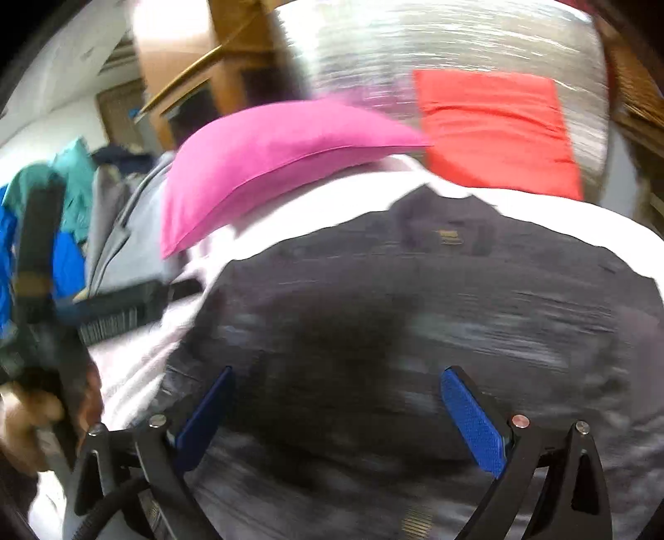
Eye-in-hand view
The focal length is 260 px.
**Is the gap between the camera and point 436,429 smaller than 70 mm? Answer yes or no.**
No.

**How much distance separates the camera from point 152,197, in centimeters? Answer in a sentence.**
The estimated depth of point 152,197 from the camera is 40.2 cm.

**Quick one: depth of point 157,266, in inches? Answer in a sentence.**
Along the camera's viewing axis, point 157,266 is 14.6 in out.

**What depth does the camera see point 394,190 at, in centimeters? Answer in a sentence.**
Point 394,190 sits 32.8 cm from the camera.

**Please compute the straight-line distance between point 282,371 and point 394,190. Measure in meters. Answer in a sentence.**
The 3D distance between point 282,371 and point 394,190 comes to 0.281 m.

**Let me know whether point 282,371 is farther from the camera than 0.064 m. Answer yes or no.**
Yes.

